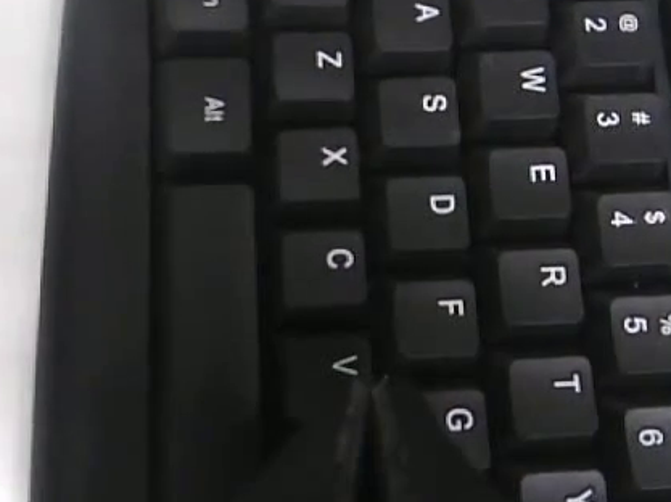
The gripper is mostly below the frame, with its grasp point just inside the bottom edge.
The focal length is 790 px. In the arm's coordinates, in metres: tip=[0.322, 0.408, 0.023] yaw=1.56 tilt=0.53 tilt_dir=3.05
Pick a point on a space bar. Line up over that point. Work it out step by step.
Space bar: at (206, 292)
Spot straight below the gripper: (362, 471)
Gap right in the image ≈ -0.027 m
Gap up in the image ≈ 0.029 m
Image right, in the arm's axes = (cos(yaw), sin(yaw)) = (cos(1.56), sin(1.56)) = (0.011, 1.000)
Image up, in the arm's axes = (-sin(yaw), cos(yaw)) = (-1.000, 0.011)
Move = gap right · image right + gap up · image up = -0.027 · (0.011, 1.000) + 0.029 · (-1.000, 0.011) = (-0.029, -0.027) m
Target = tip + move = (0.322, 0.408) + (-0.029, -0.027) = (0.293, 0.381) m
Distance to move = √((-0.029)² + (-0.027)²) = 0.040 m
Already lined up (within 0.02 m)? 0.040 ≥ 0.02, so no
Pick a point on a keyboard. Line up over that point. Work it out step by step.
Keyboard: at (478, 150)
Spot straight below the gripper: (362, 471)
Gap right in the image ≈ 0.020 m
Gap up in the image ≈ 0.056 m
Image right, in the arm's axes = (cos(yaw), sin(yaw)) = (cos(1.56), sin(1.56)) = (0.011, 1.000)
Image up, in the arm's axes = (-sin(yaw), cos(yaw)) = (-1.000, 0.011)
Move = gap right · image right + gap up · image up = 0.020 · (0.011, 1.000) + 0.056 · (-1.000, 0.011) = (-0.056, 0.021) m
Target = tip + move = (0.322, 0.408) + (-0.056, 0.021) = (0.266, 0.429) m
Distance to move = √((-0.056)² + 0.021²) = 0.060 m
Already lined up (within 0.02 m)? 0.060 ≥ 0.02, so no
